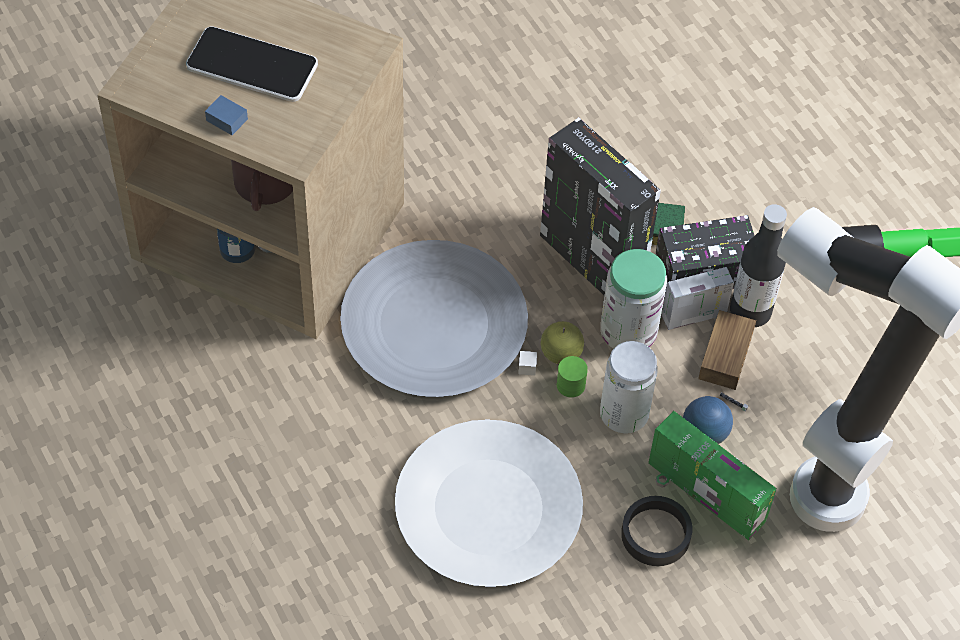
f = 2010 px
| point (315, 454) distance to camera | 2.7 m |
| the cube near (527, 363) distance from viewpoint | 2.8 m |
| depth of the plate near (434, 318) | 2.8 m |
